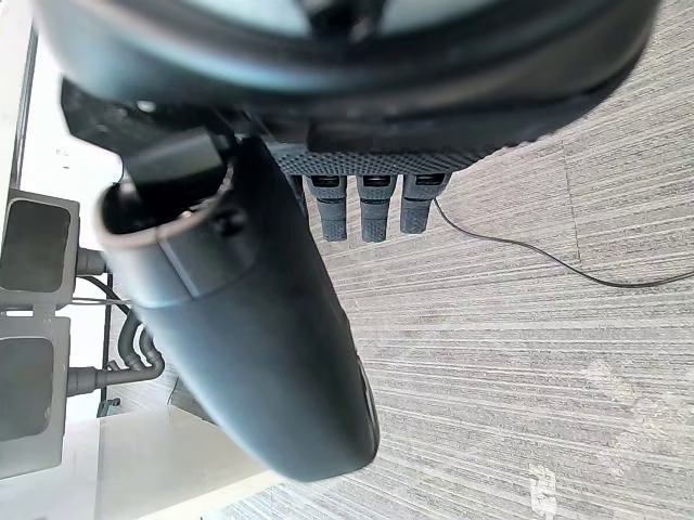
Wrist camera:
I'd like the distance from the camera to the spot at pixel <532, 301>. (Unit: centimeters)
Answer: 59.2 centimeters
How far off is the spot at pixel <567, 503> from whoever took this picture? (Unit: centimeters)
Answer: 53.6 centimeters
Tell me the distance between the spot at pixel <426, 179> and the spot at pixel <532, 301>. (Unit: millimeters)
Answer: 561 millimeters
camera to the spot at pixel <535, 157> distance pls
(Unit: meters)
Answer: 0.600 meters
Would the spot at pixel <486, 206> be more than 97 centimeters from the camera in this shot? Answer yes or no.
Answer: No
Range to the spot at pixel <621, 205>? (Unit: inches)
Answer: 20.1 inches
